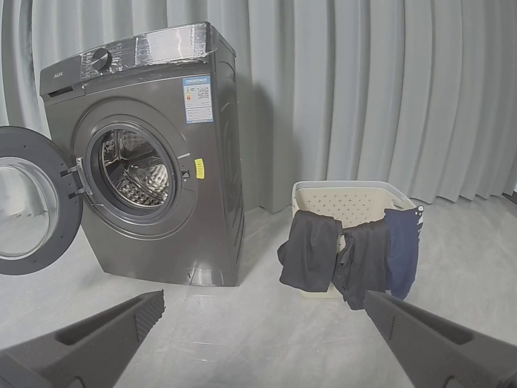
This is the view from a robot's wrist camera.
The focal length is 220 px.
Question: Wider than 10 cm? I mean the black garment seen at x=307, y=257. (Y/N)
Answer: Y.

Question: Find the depth of the black garment seen at x=307, y=257.
Answer: The depth is 54.2 cm.

Question: Of the cream laundry basket seen at x=351, y=202 and the blue garment seen at x=404, y=224, which sits deeper in the scene?
Answer: It's the cream laundry basket.

